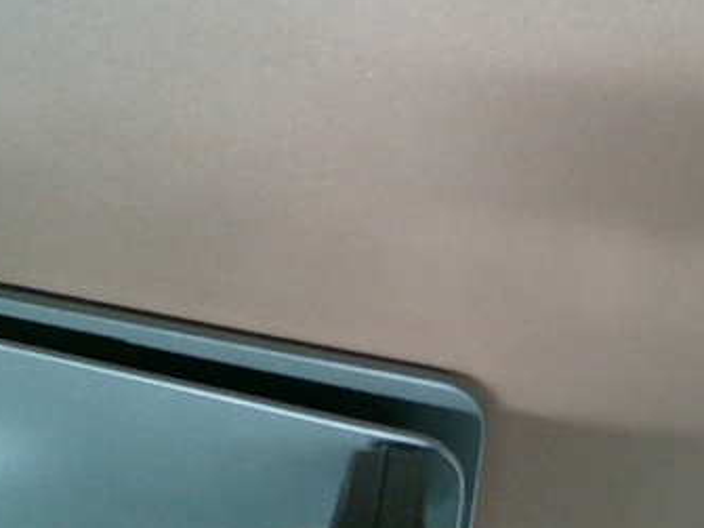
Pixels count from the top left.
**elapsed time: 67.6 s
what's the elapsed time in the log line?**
67.6 s

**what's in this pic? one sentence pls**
A blue-grey, rounded-corner object with a raised rim sits at the lower left against a plain beige-brown surface.

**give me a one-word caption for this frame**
Corner

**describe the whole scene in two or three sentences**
Most of the view is a plain beige-brown surface with soft shadows on the right. A shiny blue-grey object with a rounded corner and a dark gap inside its rim fills the lower left. A dark shape, possibly a reflection, shows near its corner at the bottom edge.

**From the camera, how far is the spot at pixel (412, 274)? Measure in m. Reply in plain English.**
The range from the camera to the spot at pixel (412, 274) is 0.181 m.

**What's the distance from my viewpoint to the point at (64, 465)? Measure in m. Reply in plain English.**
The depth of the point at (64, 465) is 0.200 m.

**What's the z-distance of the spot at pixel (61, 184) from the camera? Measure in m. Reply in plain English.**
The spot at pixel (61, 184) lies at roughly 0.200 m from the camera.

